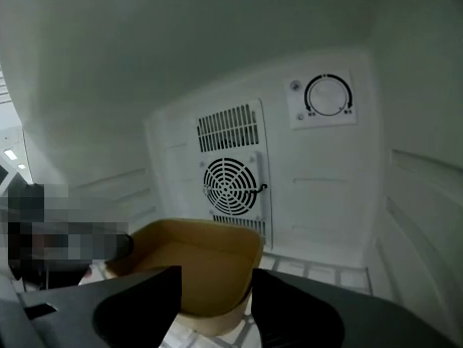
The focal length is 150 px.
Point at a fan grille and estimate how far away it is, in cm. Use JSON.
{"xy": [228, 181], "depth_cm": 19.0}
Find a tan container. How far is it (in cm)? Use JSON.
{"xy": [217, 256], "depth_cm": 15.0}
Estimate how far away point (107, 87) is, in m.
0.126
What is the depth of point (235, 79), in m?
0.150
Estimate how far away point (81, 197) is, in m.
0.191
